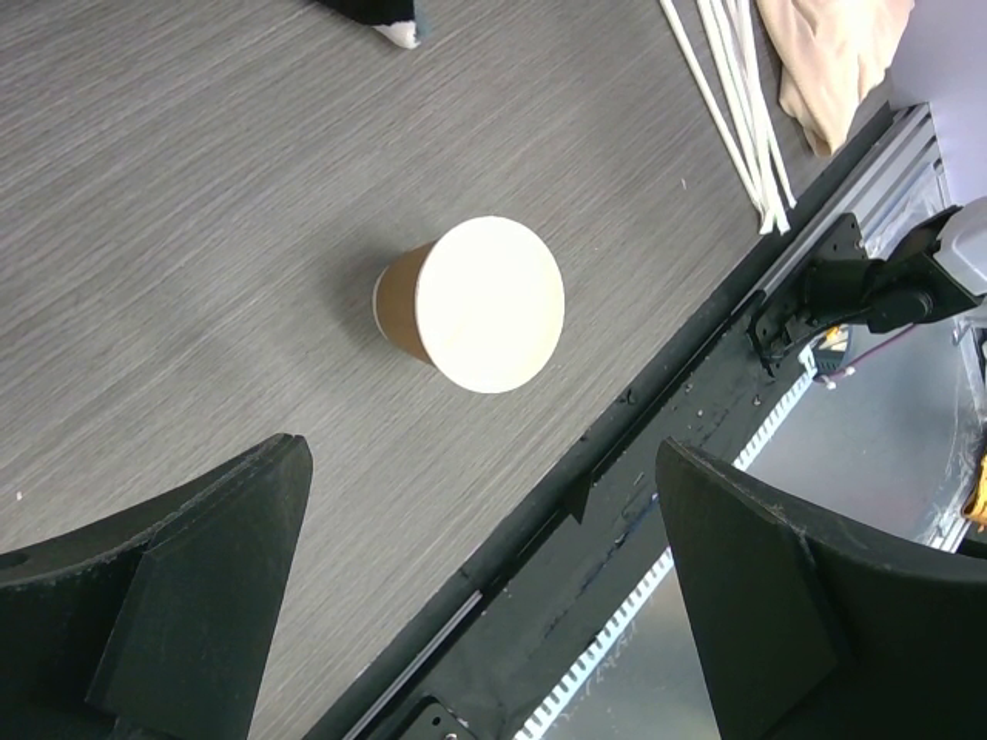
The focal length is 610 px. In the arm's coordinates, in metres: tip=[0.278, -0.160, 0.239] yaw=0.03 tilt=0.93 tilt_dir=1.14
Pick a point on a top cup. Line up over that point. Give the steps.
Top cup: pixel (471, 301)
Spot straight below the gripper: (278, 379)
Error right in the picture ≈ 0.072 m
Error up in the picture ≈ 0.042 m
Picture right, in the arm's axes = (cos(yaw), sin(yaw)) = (cos(0.03), sin(0.03)) = (1.000, 0.030)
Picture up, in the arm's axes = (-sin(yaw), cos(yaw)) = (-0.030, 1.000)
Move = error right · picture right + error up · picture up = 0.072 · (1.000, 0.030) + 0.042 · (-0.030, 1.000) = (0.071, 0.044) m
Goal = tip + move = (0.278, -0.160) + (0.071, 0.044) = (0.349, -0.116) m
Distance to move = √(0.071² + 0.044²) = 0.084 m
Lined up already (within 0.02 m)? 0.084 ≥ 0.02, so no
